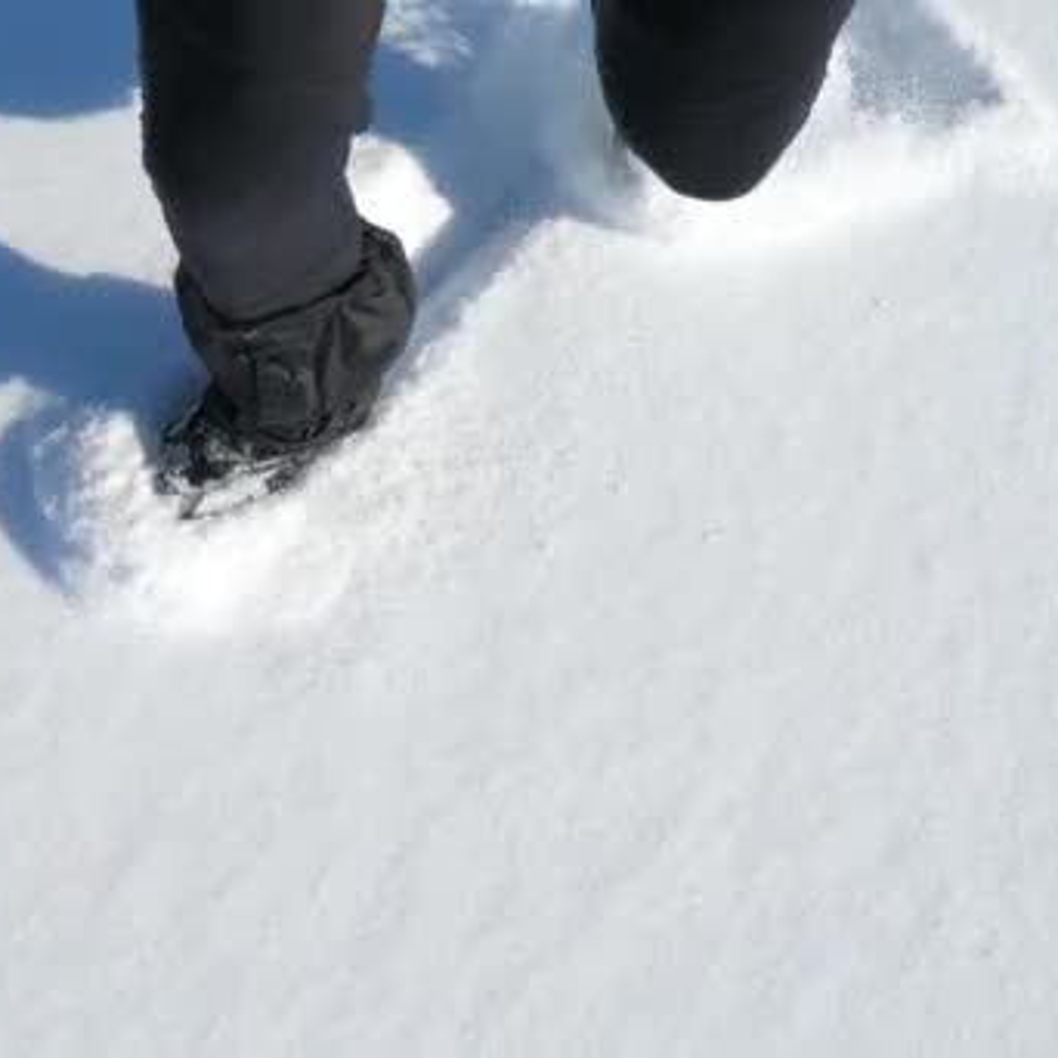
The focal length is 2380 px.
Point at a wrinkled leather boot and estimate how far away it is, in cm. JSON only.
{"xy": [286, 382], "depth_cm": 133.8}
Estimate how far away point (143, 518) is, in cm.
142.2
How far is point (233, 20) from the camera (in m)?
1.129
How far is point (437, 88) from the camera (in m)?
1.629
